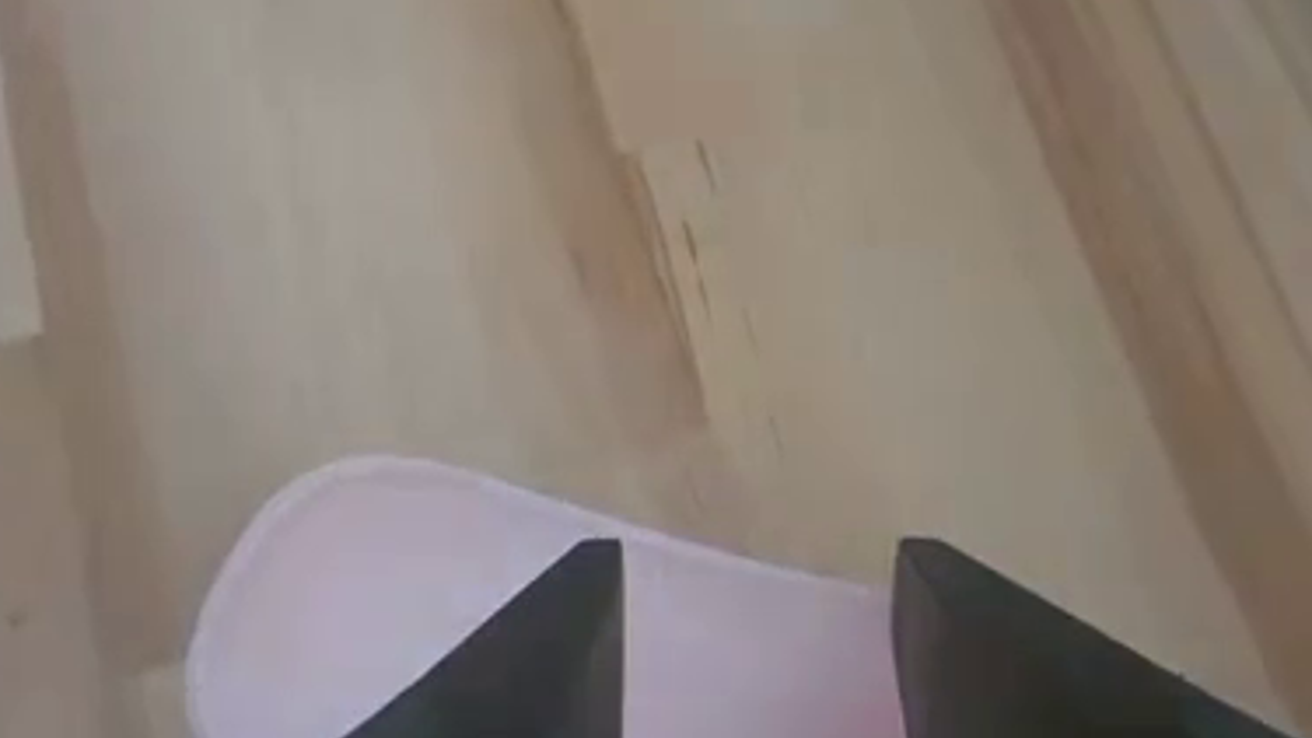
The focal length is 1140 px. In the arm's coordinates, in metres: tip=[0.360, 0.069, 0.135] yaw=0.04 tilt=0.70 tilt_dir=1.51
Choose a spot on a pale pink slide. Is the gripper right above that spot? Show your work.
Pale pink slide: pixel (397, 624)
Where the gripper would land: (660, 686)
Offset right in the image: about -0.053 m
Offset up in the image: about 0.009 m
Image right, in the arm's axes = (cos(yaw), sin(yaw)) = (cos(0.04), sin(0.04)) = (0.999, 0.040)
Image up, in the arm's axes = (-sin(yaw), cos(yaw)) = (-0.040, 0.999)
Move = offset right * image right + offset up * image up = -0.053 * (0.999, 0.040) + 0.009 * (-0.040, 0.999) = (-0.053, 0.007) m
Goal = tip + move = (0.360, 0.069) + (-0.053, 0.007) = (0.307, 0.076) m
Length of the move = sqrt((-0.053)^2 + 0.007^2) = 0.053 m
Lined up (within 0.02 m)? 0.053 >= 0.02, so no
